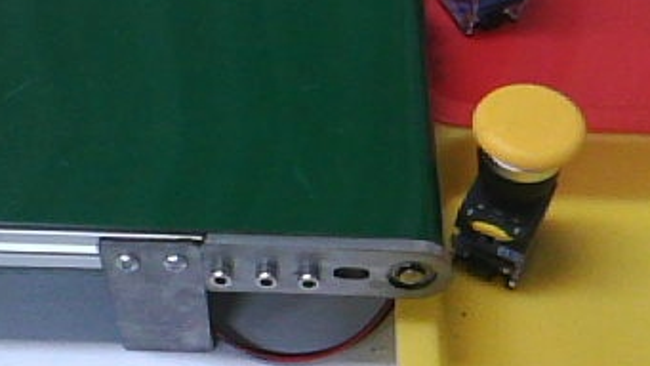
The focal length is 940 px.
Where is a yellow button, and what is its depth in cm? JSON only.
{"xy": [528, 124], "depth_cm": 31.8}
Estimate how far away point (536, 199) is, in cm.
33.4
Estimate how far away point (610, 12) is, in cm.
46.2
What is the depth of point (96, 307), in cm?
36.2
